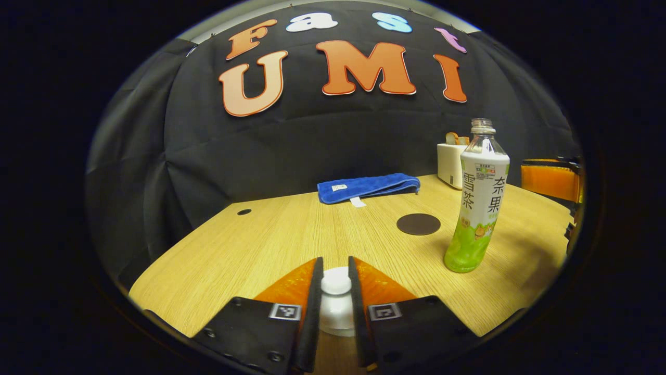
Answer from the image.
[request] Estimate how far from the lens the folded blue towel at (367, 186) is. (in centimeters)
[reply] About 55.8cm.
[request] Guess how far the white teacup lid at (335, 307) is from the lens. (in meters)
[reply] About 0.085m.
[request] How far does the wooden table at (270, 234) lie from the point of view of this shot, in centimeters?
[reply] About 37.4cm.
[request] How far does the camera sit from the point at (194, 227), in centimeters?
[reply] About 58.2cm.
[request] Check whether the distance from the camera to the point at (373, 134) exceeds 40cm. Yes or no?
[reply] Yes.
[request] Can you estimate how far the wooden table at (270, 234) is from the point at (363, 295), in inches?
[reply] About 13.3in.
